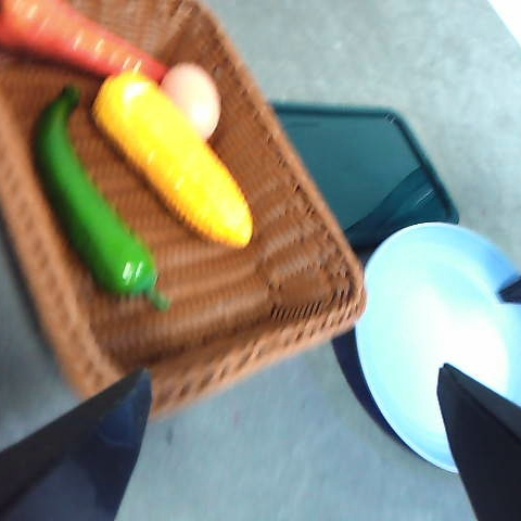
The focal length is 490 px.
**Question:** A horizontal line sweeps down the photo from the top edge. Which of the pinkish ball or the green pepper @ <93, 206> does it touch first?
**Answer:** the pinkish ball

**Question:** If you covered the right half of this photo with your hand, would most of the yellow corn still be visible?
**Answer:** yes

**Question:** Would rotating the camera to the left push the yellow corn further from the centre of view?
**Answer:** no

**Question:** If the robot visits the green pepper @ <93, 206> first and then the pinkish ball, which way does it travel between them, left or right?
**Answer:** right

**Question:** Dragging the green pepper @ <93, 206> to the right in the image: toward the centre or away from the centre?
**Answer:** toward the centre

